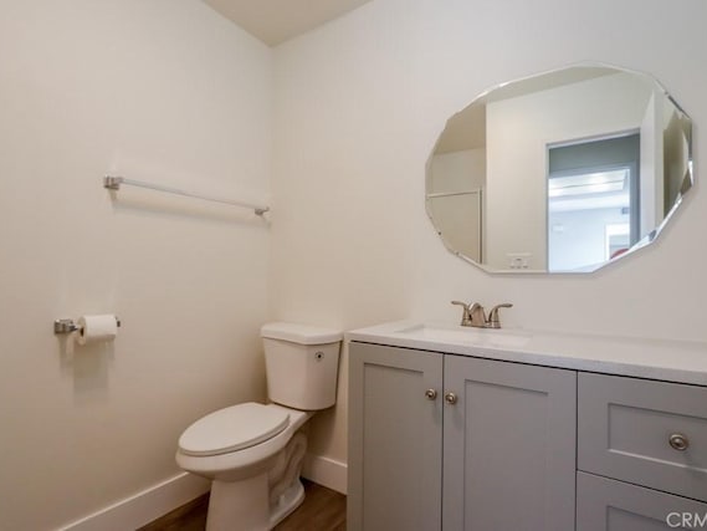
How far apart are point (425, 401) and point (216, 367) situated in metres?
1.18

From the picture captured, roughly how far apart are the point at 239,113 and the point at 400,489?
190cm

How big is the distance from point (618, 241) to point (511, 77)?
742mm

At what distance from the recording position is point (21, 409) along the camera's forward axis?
128 cm

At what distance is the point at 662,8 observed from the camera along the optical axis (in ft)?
3.84

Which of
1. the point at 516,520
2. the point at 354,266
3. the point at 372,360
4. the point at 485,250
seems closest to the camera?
the point at 516,520

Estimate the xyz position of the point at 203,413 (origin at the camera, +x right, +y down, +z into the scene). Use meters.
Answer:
(-0.73, 0.72, 1.82)

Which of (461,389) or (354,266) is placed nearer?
(461,389)

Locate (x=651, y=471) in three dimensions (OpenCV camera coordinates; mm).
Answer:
(670, 463, 809)

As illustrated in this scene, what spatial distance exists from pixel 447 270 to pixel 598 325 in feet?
1.87

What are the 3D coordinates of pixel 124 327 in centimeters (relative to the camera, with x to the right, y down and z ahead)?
(-94, 26, 155)

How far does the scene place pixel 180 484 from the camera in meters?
1.70

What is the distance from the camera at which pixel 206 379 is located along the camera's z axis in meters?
1.84

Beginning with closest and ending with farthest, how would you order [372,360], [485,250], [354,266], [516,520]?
[516,520]
[372,360]
[485,250]
[354,266]

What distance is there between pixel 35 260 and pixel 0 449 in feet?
2.04

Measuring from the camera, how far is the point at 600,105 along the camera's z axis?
1278 mm

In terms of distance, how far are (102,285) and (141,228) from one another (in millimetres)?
279

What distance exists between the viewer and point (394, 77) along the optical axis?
5.60 ft

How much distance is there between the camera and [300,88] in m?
2.06

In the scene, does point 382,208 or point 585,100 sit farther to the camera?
point 382,208

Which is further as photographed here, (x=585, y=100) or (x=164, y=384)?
(x=164, y=384)

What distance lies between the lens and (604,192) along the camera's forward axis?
1.28 m

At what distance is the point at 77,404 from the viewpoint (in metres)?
1.41
